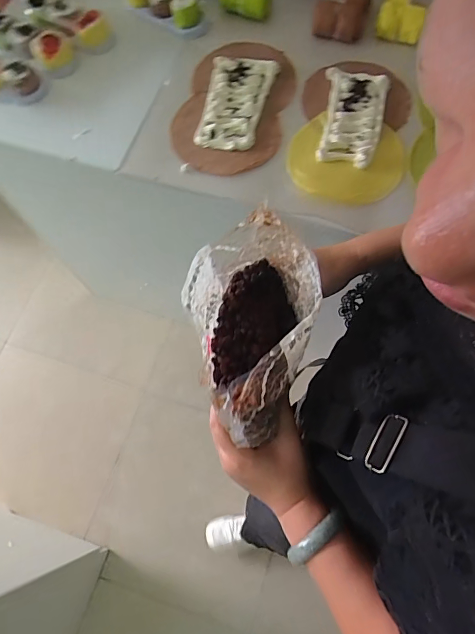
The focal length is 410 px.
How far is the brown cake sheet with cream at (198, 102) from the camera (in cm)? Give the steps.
Opposite edges: (234, 42), (234, 175)
Physical size ≈ 26.6 cm
Size in pixels = 175 − 42 = 133 px
Distance = focal length × physical size / size in pixels = 410 × 26.6 / 133 = 82.0 cm
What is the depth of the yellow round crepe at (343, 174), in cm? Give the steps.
Opposite edges: (286, 160), (408, 159)
Physical size ≈ 22.3 cm
Size in pixels = √((408 − 286)² + (160 − 159)²) = 122 px
Distance = focal length × physical size / size in pixels = 410 × 22.3 / 122 = 74.9 cm
